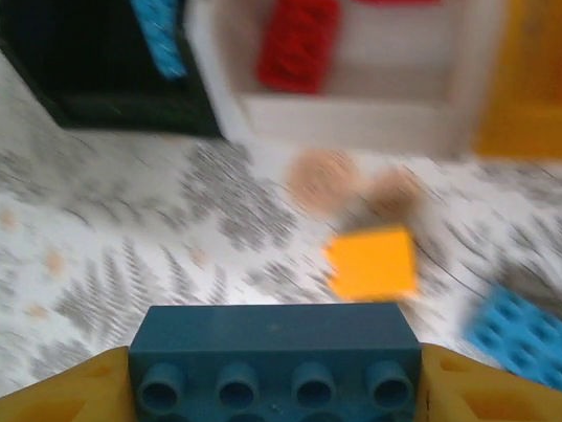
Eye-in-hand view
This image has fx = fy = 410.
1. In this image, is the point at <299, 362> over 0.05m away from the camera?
Yes.
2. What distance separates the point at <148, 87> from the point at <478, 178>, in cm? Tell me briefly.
The vector from the point at <148, 87> to the point at <478, 178> has a length of 20.9cm.
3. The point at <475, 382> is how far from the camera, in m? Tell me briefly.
The depth of the point at <475, 382> is 0.074m.
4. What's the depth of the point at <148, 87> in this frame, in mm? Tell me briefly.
The point at <148, 87> has a depth from the camera of 270mm.
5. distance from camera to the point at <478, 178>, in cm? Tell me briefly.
The point at <478, 178> sits 21.3cm from the camera.
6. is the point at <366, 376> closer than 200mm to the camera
Yes.
